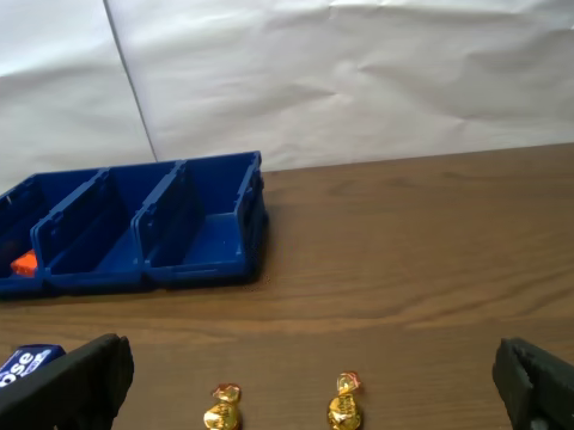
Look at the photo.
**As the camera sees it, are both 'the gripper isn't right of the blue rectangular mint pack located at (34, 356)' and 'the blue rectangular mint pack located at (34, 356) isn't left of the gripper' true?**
no

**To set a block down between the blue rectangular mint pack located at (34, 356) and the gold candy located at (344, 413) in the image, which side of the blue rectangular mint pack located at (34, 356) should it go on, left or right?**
right

